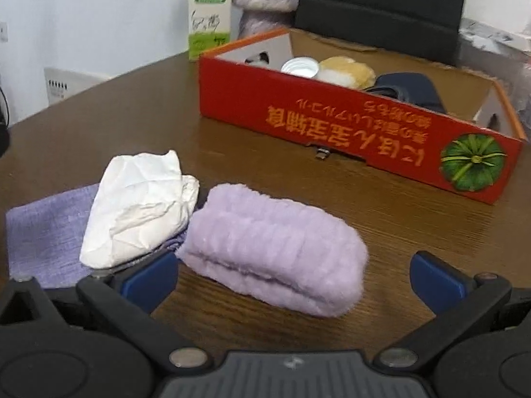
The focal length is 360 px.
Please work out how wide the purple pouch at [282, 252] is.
55 millimetres
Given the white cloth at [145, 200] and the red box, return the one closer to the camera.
the white cloth
